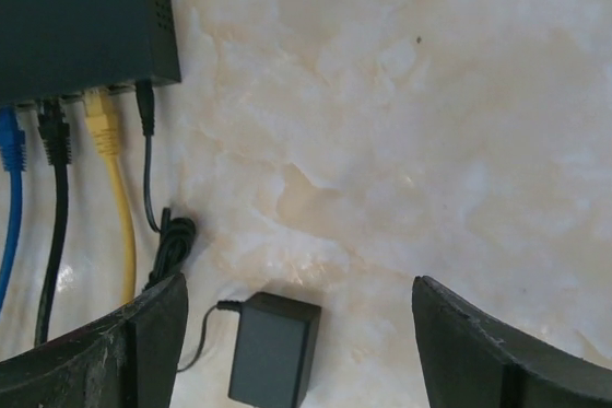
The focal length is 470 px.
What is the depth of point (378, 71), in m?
0.21
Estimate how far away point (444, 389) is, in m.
0.11
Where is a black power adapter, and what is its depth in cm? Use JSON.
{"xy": [278, 326], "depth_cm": 21.4}
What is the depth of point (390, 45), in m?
0.21
